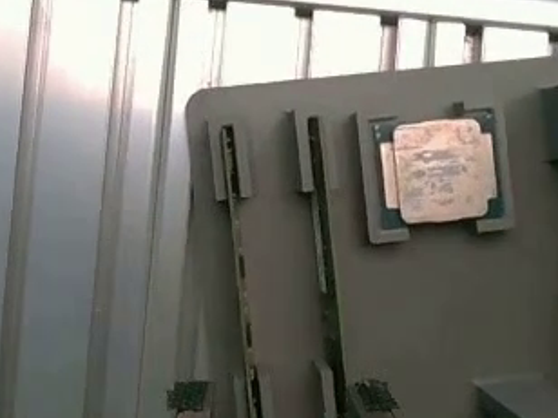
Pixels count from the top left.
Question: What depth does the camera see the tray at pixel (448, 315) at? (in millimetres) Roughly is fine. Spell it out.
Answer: Three hundred twenty-eight millimetres.

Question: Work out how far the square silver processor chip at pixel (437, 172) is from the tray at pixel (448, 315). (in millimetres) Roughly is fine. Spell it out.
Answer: Sixty-six millimetres.

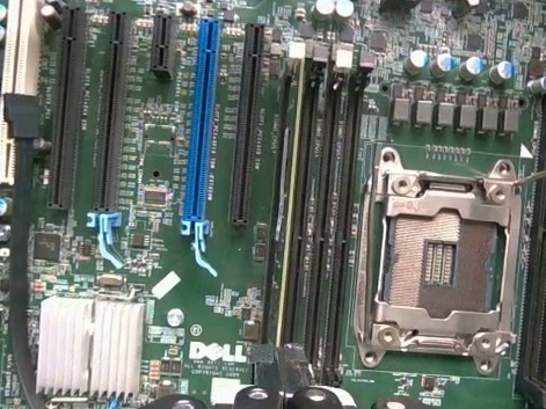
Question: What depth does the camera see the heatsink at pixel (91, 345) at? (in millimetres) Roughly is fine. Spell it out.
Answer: One hundred ninety-nine millimetres.

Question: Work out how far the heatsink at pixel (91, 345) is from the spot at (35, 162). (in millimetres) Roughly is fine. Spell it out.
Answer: Eighty-seven millimetres.

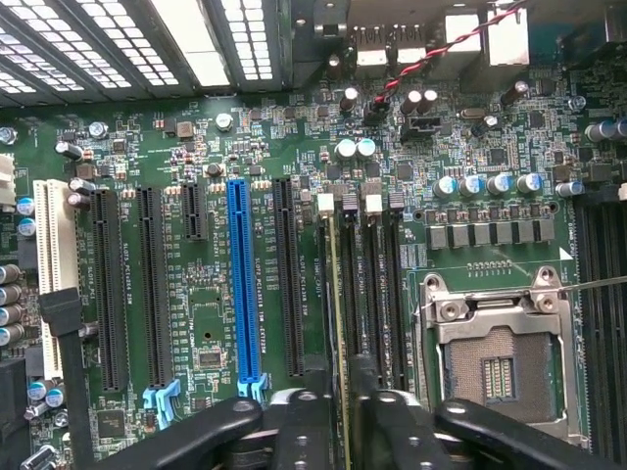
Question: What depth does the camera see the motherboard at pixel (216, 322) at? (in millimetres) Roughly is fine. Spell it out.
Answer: One hundred eighty millimetres.

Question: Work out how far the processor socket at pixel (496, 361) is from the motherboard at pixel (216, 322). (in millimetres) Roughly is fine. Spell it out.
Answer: One hundred thirty-three millimetres.

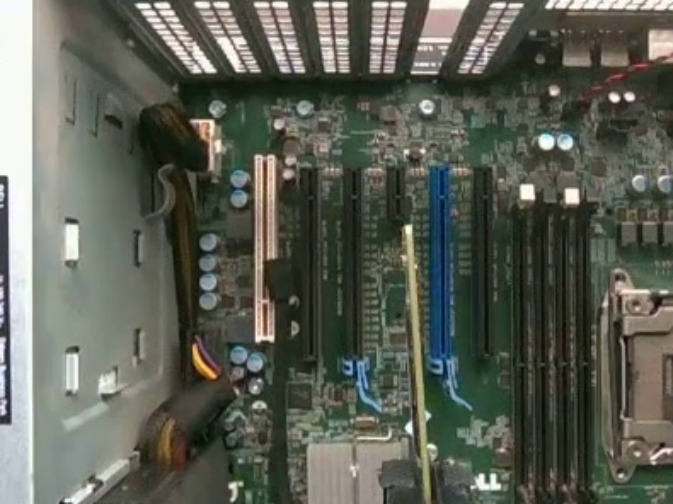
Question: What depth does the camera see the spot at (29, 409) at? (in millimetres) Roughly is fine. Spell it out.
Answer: One hundred seventy-nine millimetres.

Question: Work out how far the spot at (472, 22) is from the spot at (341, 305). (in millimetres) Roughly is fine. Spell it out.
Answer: One hundred forty-one millimetres.

